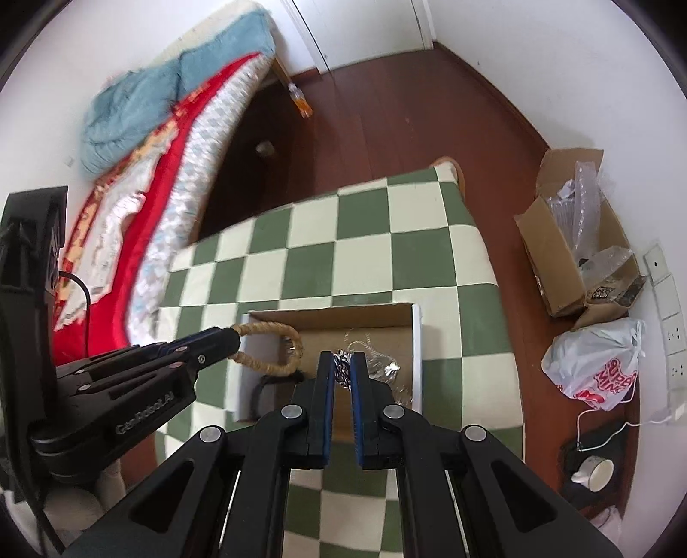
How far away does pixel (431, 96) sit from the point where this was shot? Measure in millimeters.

1017 mm

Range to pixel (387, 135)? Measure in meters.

0.990 m

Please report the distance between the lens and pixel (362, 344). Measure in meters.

0.284 m

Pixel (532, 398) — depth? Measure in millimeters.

510 mm

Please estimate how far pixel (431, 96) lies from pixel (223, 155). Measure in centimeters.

104.5 cm

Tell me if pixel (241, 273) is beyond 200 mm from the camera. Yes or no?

Yes

